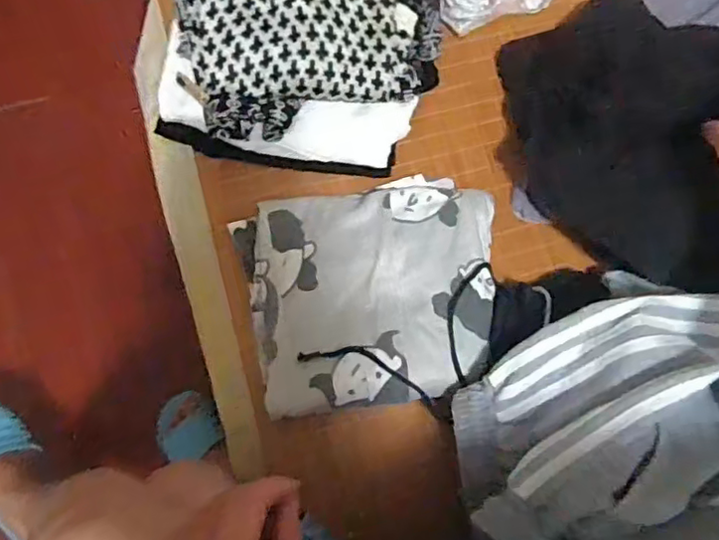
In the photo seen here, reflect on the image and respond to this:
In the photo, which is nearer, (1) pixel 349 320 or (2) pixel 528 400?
(2) pixel 528 400

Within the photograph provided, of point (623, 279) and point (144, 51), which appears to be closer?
point (623, 279)

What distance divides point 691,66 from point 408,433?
432mm

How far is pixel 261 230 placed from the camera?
0.616 m

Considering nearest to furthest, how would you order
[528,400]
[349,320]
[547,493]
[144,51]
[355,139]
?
[547,493], [528,400], [349,320], [355,139], [144,51]

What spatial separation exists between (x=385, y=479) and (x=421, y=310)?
0.165 metres

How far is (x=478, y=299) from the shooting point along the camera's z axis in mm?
576

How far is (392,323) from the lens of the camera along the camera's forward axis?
0.562 m

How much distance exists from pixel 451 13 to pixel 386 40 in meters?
0.141

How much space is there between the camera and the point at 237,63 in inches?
22.33

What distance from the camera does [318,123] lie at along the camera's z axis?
615mm

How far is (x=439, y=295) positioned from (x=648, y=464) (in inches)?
8.82

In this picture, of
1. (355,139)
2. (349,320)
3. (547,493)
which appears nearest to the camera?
(547,493)

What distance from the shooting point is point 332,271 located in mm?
581

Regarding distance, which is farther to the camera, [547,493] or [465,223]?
[465,223]

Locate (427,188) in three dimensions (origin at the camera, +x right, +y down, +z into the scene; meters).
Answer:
(0.069, -0.082, 0.623)

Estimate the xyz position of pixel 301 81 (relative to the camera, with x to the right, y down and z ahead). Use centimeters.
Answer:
(-5.4, -17.5, 57.9)

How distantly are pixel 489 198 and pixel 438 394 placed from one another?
0.669ft

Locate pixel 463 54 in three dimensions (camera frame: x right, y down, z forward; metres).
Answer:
(0.116, -0.239, 0.692)

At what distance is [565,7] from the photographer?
2.365ft

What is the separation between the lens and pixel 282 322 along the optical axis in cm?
57.6

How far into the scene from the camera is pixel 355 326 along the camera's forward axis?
0.559m

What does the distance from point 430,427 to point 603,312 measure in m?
0.188
